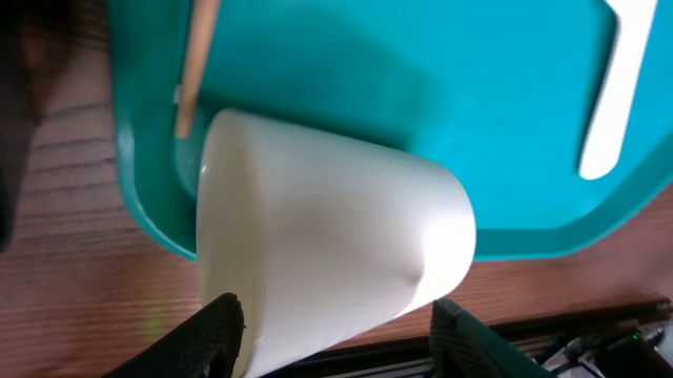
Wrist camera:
> For the white cup, what's the left/right correction for the gripper? Reply in plain English.
Best guess: 1 millimetre to the right.
